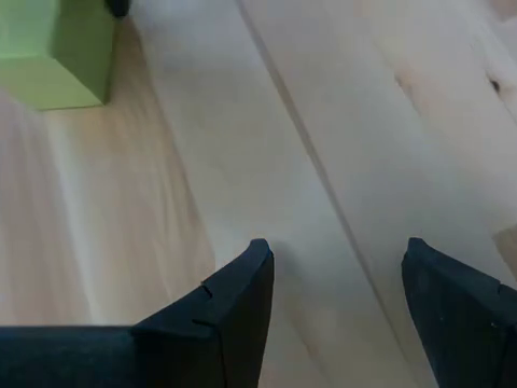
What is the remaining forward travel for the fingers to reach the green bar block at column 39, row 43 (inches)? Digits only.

0.9

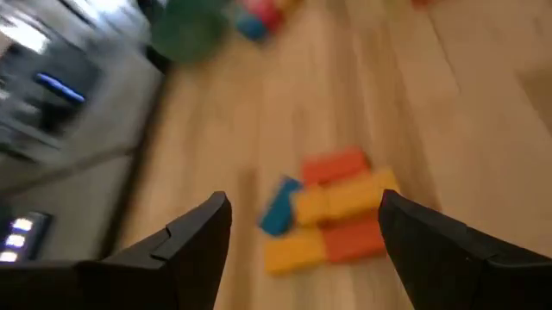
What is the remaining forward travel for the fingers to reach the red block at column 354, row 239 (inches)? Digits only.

3.9

